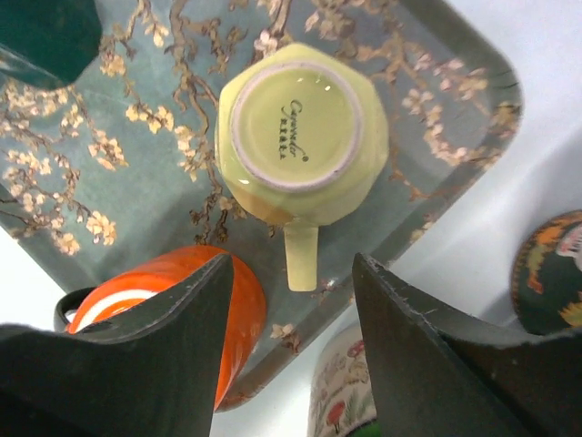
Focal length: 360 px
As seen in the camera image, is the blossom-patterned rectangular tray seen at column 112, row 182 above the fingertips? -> Yes
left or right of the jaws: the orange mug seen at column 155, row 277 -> Left
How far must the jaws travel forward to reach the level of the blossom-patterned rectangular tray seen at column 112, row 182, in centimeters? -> 9.8 cm
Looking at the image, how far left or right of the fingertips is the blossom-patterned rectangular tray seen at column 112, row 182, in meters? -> 0.128 m to the left
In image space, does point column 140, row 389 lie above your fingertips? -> No
